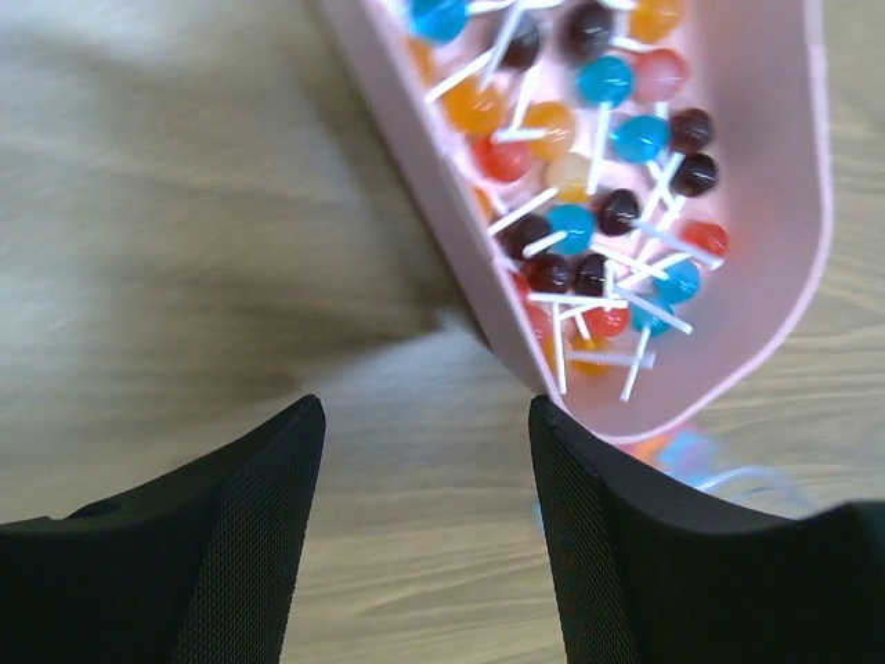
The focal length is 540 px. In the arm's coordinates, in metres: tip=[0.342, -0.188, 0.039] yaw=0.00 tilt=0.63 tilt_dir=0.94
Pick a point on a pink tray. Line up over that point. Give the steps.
Pink tray: at (754, 51)
Going straight down, the gripper lands at: (394, 371)
Gap right in the image ≈ 0.106 m
Gap up in the image ≈ 0.092 m
Image right, in the arm's axes = (cos(yaw), sin(yaw)) = (cos(0.00), sin(0.00)) = (1.000, 0.000)
Image up, in the arm's axes = (-sin(yaw), cos(yaw)) = (0.000, 1.000)
Move = gap right * image right + gap up * image up = 0.106 * (1.000, 0.000) + 0.092 * (0.000, 1.000) = (0.106, 0.092) m
Goal = tip + move = (0.342, -0.188) + (0.106, 0.092) = (0.448, -0.096) m
Length of the move = sqrt(0.106^2 + 0.092^2) = 0.140 m
Lined up before the move (within 0.02 m)? 0.140 >= 0.02, so no
